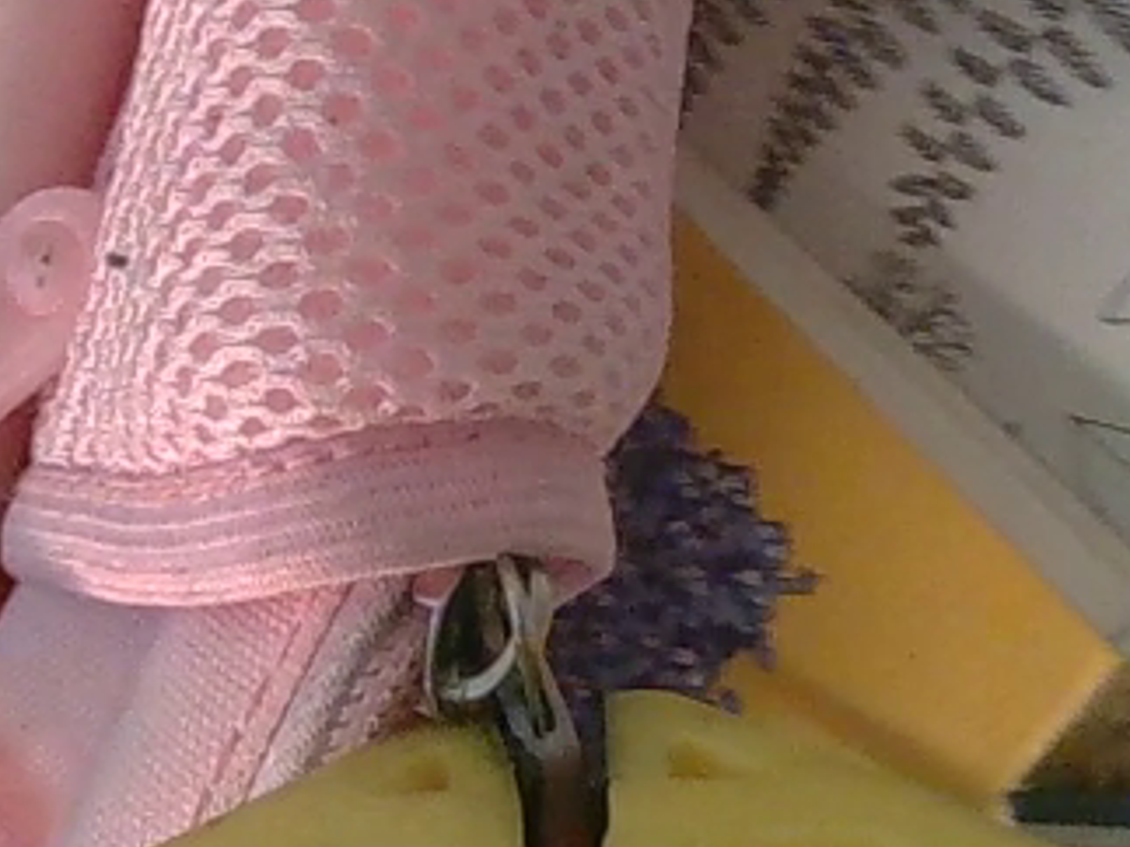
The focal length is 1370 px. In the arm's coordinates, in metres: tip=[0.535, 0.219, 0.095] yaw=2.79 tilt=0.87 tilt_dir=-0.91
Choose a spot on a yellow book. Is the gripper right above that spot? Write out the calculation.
Yellow book: pixel (907, 540)
Going straight down, the gripper lands at: (993, 580)
Error right in the image ~ -0.010 m
Error up in the image ~ 0.002 m
Image right, in the arm's axes = (cos(yaw), sin(yaw)) = (cos(2.79), sin(2.79)) = (-0.939, 0.344)
Image up, in the arm's axes = (-sin(yaw), cos(yaw)) = (-0.344, -0.939)
Move = error right * image right + error up * image up = -0.010 * (-0.939, 0.344) + 0.002 * (-0.344, -0.939) = (0.009, -0.005) m
New position = tip + move = (0.535, 0.219) + (0.009, -0.005) = (0.544, 0.214) m
Distance to move = sqrt(0.009**2 + (-0.005)**2) = 0.010 m
Lined up (within 0.02 m)? 0.010 < 0.02, so yes
